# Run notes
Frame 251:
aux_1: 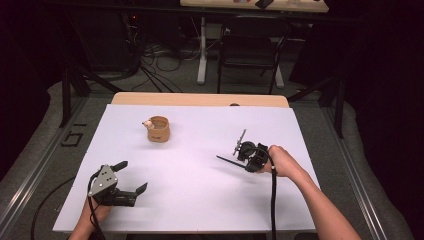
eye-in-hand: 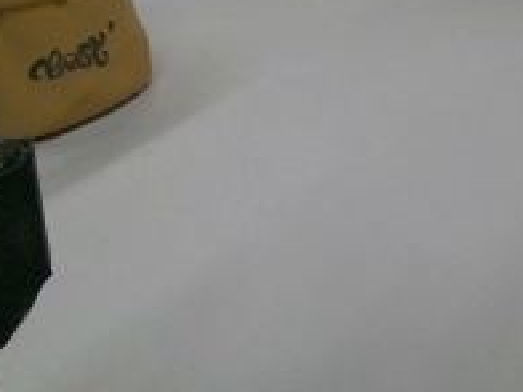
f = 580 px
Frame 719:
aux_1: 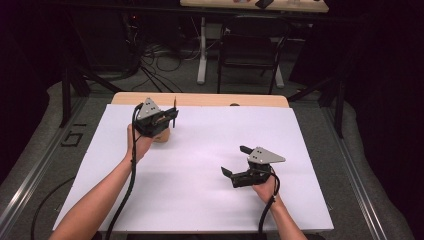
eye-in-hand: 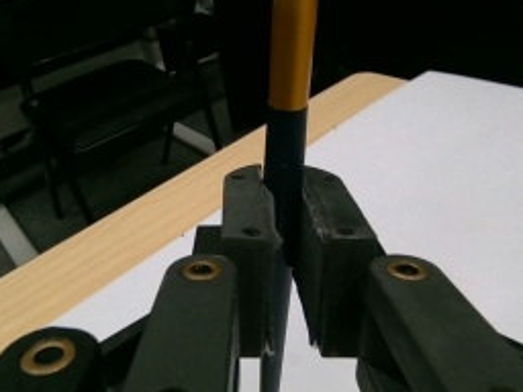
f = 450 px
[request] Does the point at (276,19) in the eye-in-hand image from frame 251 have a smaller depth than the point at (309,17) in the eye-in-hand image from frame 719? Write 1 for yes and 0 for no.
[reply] 0
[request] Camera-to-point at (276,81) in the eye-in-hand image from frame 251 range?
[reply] about 265 mm
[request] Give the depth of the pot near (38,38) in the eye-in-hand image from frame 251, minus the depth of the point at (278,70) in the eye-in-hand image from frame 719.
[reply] 147 mm
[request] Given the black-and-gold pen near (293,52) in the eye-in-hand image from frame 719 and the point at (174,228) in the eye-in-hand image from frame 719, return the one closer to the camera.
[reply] the black-and-gold pen near (293,52) in the eye-in-hand image from frame 719
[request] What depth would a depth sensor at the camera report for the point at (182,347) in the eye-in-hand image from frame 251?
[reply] about 170 mm
